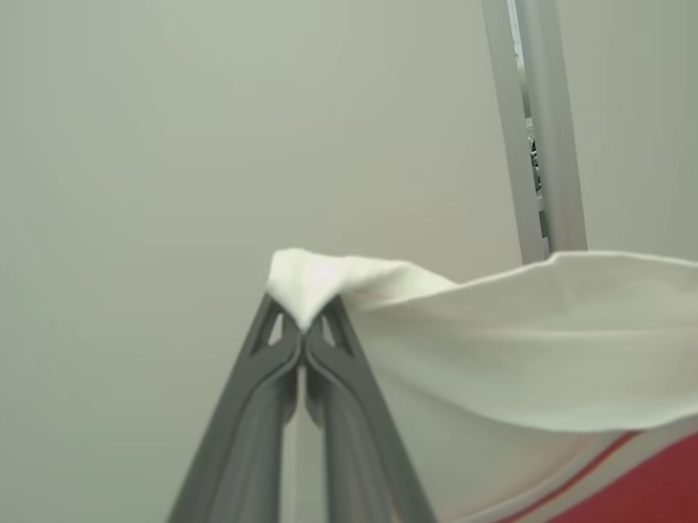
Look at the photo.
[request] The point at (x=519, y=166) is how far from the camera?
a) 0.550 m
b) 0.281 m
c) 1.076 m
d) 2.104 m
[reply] a) 0.550 m
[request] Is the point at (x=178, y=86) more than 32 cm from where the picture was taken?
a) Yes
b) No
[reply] a) Yes
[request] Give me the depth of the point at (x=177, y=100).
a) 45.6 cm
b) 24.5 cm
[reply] a) 45.6 cm
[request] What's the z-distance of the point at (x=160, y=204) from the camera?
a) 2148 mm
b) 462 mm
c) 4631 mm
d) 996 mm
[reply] b) 462 mm
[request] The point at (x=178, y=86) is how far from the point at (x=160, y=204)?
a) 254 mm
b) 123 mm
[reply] b) 123 mm
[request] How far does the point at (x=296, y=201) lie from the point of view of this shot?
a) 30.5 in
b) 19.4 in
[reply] b) 19.4 in
